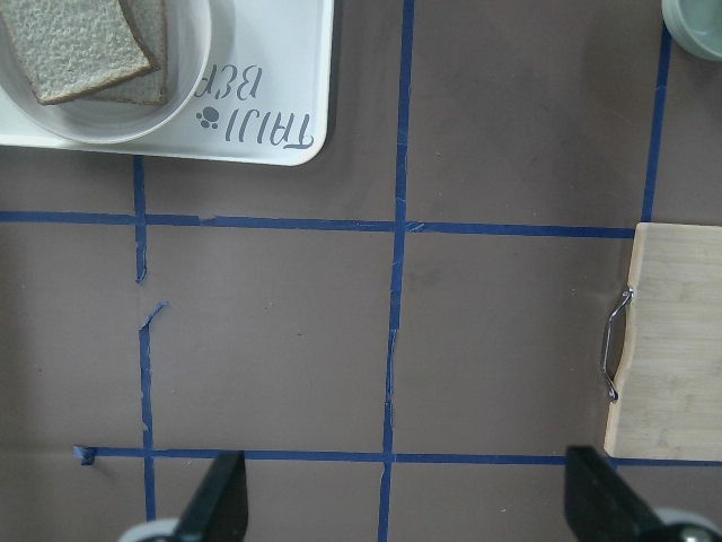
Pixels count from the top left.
Where is the bread near x=76, y=47 relative to my fingertips, in my own frame? Answer in a sentence. To land the fingertips on the bread near x=76, y=47, translate the gripper 0.249 metres to the left, 0.210 metres up and 0.294 metres forward.
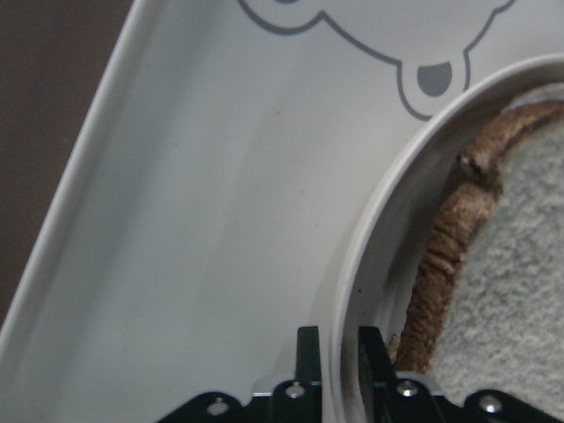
Where is the plate near x=394, y=223 relative to my fingertips, in my own frame? Answer in a sentence. To land the fingertips on the plate near x=394, y=223, translate the gripper 0.020 metres to the right, 0.049 metres up and 0.000 metres forward.
